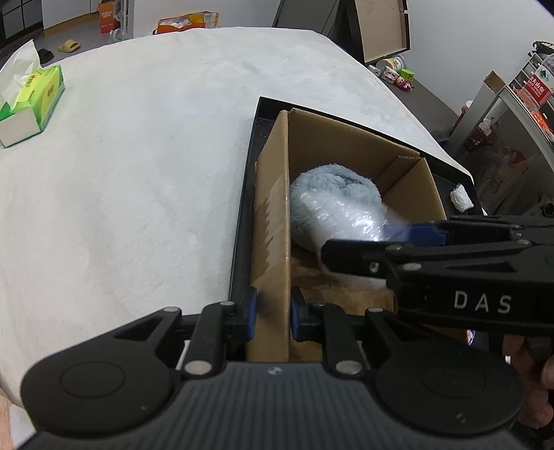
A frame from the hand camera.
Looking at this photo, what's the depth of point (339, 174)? 0.218 meters.
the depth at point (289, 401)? Estimated at 0.047 meters.
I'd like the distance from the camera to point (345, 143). Looks like 0.223 meters.
